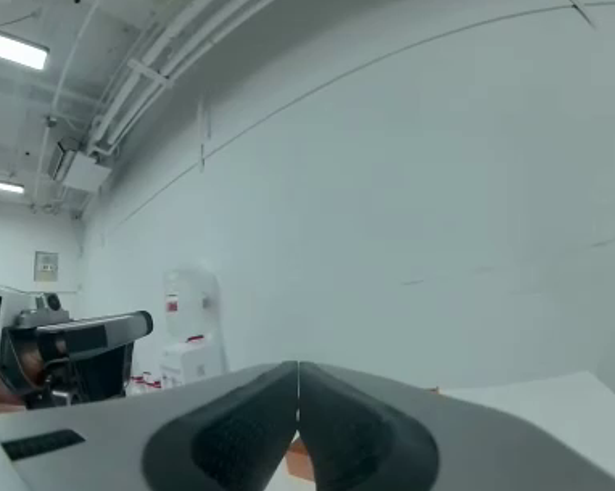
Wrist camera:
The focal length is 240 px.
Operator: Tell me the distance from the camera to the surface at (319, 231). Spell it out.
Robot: Forty-three inches
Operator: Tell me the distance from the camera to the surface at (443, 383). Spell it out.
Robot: Thirty inches
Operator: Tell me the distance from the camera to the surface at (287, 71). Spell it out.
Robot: Fifty-one inches
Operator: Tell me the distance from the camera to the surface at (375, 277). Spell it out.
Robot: Thirty-seven inches
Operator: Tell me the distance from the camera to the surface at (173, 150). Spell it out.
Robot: Seventy-six inches
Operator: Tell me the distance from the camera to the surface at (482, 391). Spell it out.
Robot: Twenty inches
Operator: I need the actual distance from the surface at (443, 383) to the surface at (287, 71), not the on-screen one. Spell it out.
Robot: Seventy-one inches
